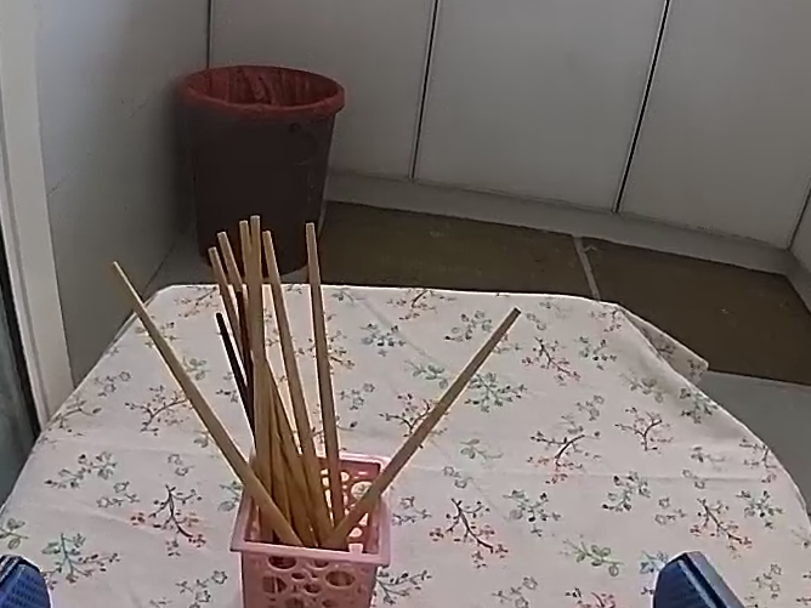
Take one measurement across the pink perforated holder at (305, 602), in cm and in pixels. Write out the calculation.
Real size ≈ 6.9 cm
Edge pixels: (242, 578), (375, 581)
Apparent size = √((375 − 242)² + (581 − 578)²) = 133 px
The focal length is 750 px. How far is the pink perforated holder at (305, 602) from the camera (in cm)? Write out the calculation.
Distance from the camera = focal length × real size / apparent size = 750 × 6.9 / 133 = 38.9 cm
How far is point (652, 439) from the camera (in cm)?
60.2
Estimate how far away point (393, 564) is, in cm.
48.1
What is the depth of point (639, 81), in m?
1.225
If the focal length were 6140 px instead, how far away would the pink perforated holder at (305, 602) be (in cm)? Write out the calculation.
Distance from the camera = focal length × real size / apparent size = 6140 × 6.9 / 133 = 318.5 cm
